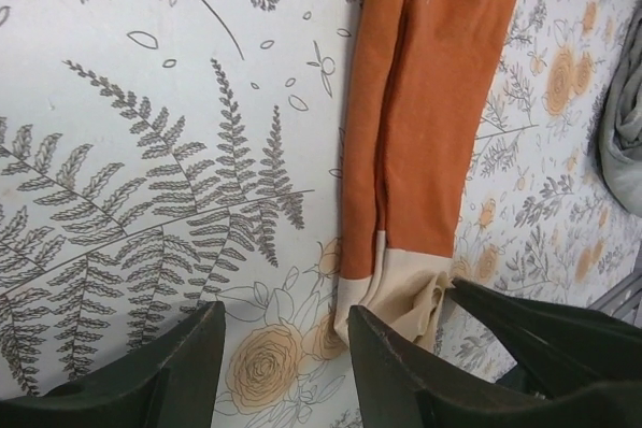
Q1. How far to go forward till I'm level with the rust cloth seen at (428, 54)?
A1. ~102 millimetres

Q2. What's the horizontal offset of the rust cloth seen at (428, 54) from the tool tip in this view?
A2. right 60 millimetres

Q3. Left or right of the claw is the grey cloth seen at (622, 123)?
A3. right

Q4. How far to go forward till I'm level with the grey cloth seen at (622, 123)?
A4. ~231 millimetres

